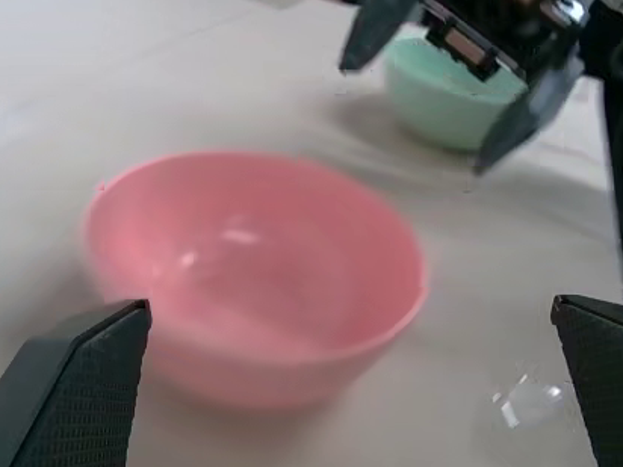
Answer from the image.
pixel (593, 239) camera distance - 0.400 m
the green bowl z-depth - 0.421 m
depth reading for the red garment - not in view
